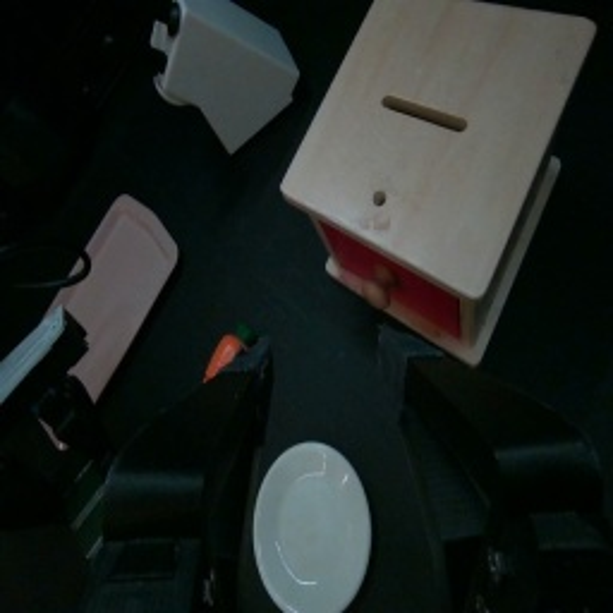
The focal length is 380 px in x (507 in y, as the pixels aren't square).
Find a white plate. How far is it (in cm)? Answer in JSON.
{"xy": [312, 520], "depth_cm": 30.4}
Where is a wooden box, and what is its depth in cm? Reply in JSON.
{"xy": [425, 171], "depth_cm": 22.6}
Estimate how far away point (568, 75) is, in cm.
20.6
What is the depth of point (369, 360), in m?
0.331
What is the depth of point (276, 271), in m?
0.398
